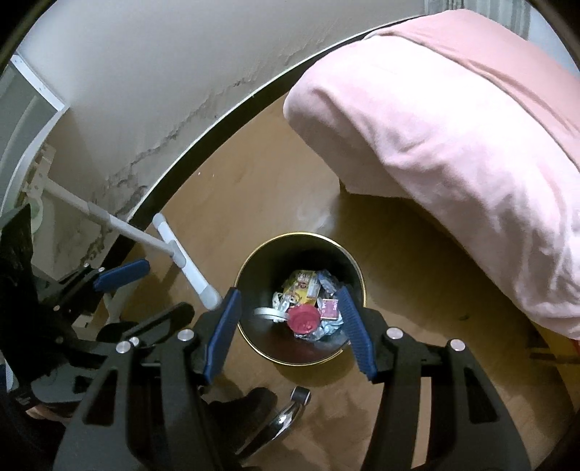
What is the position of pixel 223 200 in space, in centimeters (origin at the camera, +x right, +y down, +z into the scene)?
(-25.5, -14.8, 82.3)

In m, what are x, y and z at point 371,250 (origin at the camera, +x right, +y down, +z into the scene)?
(0.244, 0.035, 0.633)

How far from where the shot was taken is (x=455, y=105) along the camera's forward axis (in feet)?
0.75

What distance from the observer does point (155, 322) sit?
11.2 centimetres

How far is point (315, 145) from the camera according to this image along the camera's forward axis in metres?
0.39

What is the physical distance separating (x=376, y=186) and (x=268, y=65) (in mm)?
903

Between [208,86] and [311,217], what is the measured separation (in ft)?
2.26

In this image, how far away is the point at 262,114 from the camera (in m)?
0.96

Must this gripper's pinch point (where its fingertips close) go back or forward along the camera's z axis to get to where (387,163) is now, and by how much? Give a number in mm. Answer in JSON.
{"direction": "forward", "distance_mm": 136}

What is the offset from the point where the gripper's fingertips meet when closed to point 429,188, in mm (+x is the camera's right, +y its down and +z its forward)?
(188, -104, 123)

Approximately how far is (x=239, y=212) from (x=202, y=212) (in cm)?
16.9

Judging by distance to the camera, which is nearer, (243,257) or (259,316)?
(259,316)

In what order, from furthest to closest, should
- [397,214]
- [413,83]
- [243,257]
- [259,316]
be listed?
[243,257], [397,214], [259,316], [413,83]

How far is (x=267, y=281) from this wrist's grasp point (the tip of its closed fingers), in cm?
40.8

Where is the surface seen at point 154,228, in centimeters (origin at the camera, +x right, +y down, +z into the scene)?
(-61.5, -4.8, 88.2)

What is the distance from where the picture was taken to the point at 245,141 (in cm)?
91.2

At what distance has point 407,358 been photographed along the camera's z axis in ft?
0.20

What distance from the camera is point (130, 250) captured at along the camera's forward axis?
0.89 metres

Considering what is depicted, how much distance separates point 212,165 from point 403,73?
843 mm

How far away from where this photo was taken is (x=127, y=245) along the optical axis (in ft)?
2.87

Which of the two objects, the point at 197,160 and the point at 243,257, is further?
the point at 197,160

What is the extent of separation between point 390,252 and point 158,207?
972 millimetres

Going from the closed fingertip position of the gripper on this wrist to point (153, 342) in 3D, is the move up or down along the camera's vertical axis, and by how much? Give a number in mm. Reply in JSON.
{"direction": "down", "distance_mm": 24}

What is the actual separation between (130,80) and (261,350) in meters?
0.91

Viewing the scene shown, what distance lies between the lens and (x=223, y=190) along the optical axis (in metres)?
0.84

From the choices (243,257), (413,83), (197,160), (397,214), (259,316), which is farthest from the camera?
(197,160)

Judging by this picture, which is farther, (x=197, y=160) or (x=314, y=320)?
(x=197, y=160)
